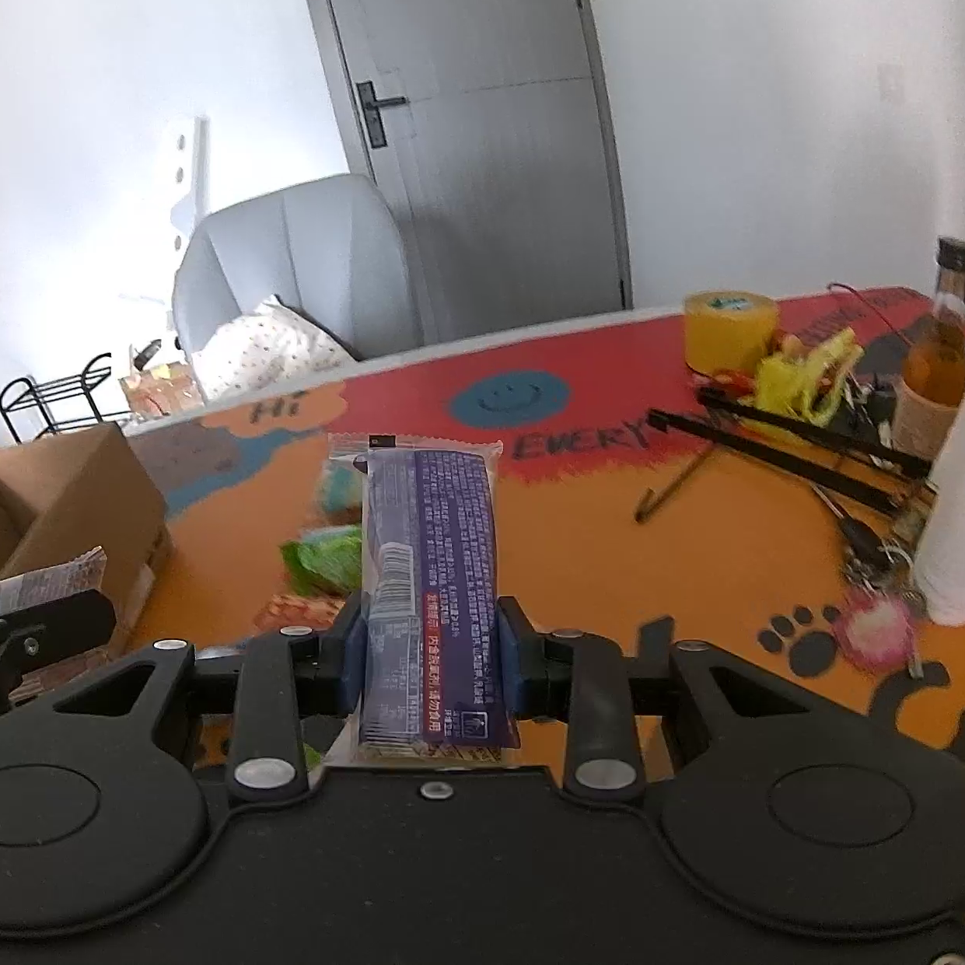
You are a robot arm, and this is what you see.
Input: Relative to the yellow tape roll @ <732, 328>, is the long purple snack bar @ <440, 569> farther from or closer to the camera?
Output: Closer.
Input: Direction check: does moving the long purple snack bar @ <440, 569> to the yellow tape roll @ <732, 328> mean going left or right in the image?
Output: Right.
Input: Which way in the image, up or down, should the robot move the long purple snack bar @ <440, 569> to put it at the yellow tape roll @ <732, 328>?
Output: Up.
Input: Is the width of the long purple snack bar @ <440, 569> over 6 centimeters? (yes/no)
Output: No.
